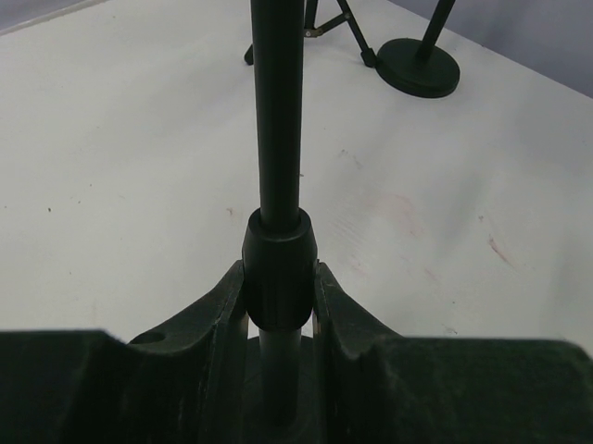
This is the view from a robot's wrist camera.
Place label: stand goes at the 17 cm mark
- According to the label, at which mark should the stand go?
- The stand should go at the 17 cm mark.
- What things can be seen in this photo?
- A black pole with a thick collar between dark gripper fingers, another pole on a round base, part of some dark legs, and a scuffed white surface.
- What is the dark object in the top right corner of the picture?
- A black pole on a round base
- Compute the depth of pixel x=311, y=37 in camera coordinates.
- About 45.5 cm
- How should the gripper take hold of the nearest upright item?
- Grip it firmly around the thick collar and keep it upright so it doesn't tip over.
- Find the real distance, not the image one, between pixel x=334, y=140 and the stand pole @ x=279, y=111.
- About 30.0 cm
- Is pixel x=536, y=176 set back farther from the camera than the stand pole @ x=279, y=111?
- Yes
